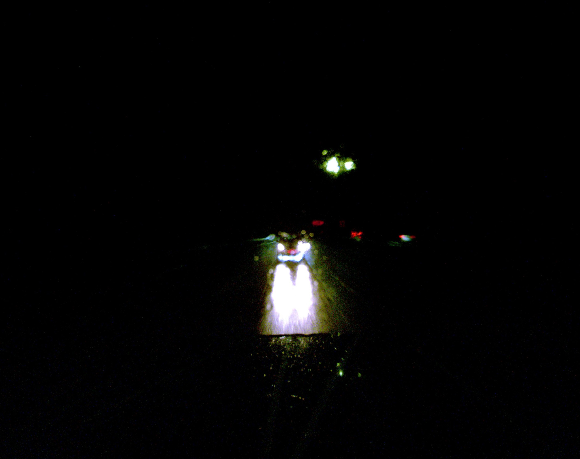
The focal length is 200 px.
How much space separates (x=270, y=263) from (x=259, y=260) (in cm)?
117

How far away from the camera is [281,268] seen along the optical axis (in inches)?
430

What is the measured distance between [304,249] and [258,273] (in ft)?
13.7

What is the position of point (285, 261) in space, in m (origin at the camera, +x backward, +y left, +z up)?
(-11.06, 0.33, -1.61)

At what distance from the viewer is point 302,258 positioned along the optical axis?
11979 millimetres

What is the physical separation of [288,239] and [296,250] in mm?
735

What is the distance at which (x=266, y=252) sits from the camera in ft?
55.0

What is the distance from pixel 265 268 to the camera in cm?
937

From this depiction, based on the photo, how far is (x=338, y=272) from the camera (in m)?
8.00

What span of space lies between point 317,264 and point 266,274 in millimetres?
3078

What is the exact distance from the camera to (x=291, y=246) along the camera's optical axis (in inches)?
464

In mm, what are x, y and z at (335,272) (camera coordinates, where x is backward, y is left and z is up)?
(-8045, -1772, -1612)

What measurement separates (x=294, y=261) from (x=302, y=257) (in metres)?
0.95

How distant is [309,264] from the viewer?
10073 mm

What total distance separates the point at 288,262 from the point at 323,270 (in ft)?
9.27

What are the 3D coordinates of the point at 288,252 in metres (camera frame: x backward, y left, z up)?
(-11.07, 0.12, -1.10)

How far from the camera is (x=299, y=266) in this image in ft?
31.8

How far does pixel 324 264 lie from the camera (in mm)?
9865
